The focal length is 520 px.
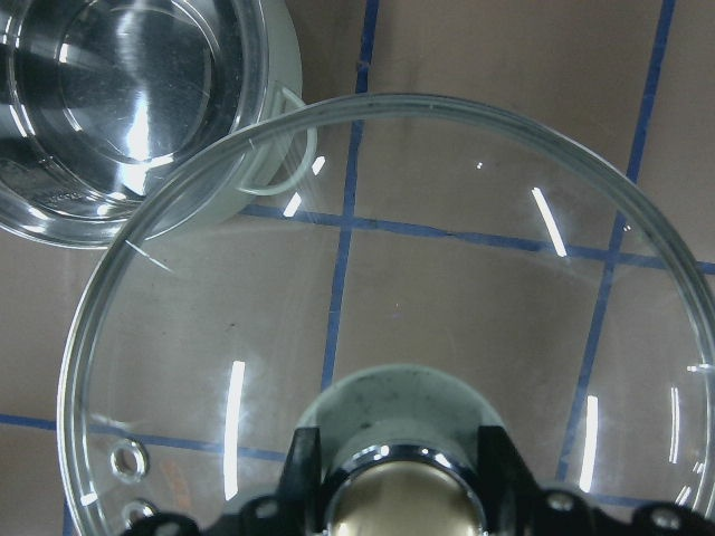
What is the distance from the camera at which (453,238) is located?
0.454 metres

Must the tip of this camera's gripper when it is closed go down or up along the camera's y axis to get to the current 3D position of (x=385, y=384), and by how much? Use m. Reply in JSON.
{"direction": "up", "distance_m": 0.023}

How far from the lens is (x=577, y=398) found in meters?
0.471

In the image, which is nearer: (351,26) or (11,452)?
(351,26)

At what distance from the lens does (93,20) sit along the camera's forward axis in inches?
15.51

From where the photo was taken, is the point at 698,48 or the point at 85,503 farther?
the point at 698,48

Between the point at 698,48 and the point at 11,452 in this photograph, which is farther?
the point at 11,452

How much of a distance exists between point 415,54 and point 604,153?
180 millimetres

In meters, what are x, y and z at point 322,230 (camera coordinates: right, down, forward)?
(-0.033, -0.033, 0.460)

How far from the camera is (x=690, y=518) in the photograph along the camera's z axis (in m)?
0.101

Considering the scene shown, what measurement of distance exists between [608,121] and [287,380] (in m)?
0.352

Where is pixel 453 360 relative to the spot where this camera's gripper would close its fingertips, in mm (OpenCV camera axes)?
(73, 27, 315)

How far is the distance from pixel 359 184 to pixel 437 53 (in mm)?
125

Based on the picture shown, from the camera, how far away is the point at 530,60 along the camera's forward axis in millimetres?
426

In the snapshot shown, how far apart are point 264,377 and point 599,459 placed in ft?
1.018

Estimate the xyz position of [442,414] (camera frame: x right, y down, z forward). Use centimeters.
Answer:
(2.4, 4.3, 15.1)

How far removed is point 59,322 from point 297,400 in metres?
0.238

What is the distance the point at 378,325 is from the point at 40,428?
34.9cm

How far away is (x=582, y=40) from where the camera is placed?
421 millimetres

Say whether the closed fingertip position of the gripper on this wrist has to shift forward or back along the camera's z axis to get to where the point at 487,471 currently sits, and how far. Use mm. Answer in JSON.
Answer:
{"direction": "back", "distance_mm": 19}

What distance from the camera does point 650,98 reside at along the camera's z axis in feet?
1.403

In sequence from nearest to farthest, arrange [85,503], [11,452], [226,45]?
1. [85,503]
2. [226,45]
3. [11,452]

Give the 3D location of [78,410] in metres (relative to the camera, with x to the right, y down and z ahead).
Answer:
(-0.104, 0.053, 0.193)

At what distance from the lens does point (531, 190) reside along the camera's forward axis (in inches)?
16.92

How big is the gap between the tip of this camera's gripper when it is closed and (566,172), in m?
0.117

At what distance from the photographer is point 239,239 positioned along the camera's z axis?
449 millimetres

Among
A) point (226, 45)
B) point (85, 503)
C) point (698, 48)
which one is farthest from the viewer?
point (698, 48)
